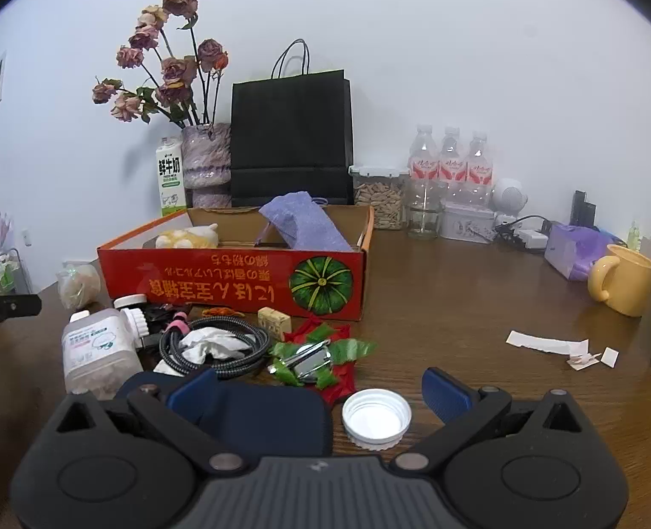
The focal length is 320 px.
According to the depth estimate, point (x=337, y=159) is twenty-four inches from the camera.
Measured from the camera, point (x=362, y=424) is six inches away.
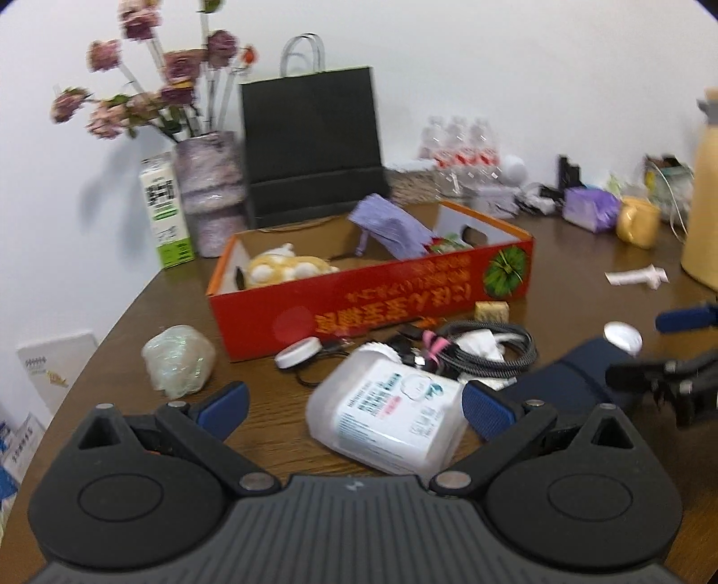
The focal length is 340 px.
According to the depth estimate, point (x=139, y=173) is twenty-four inches from the camera.
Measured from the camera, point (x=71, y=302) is twenty-seven inches away.
